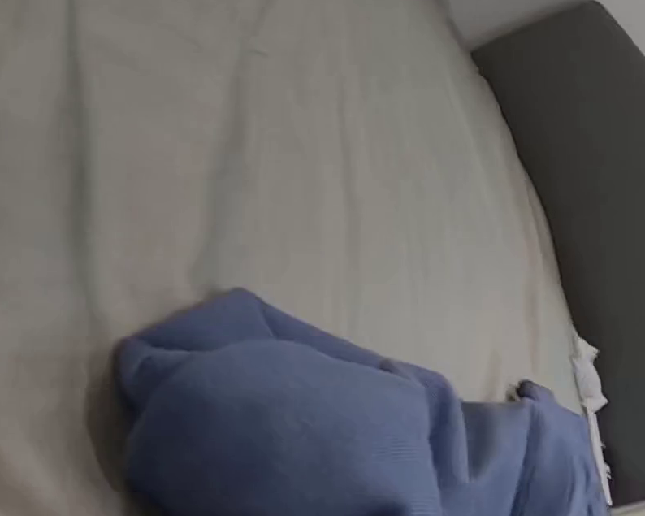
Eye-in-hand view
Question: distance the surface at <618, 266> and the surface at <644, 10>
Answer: 94.7 cm

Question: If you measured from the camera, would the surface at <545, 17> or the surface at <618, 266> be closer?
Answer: the surface at <618, 266>

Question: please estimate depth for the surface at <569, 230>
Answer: 108.6 cm

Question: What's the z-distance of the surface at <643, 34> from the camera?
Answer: 114.5 cm

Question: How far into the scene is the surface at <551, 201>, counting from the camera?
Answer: 114.3 cm

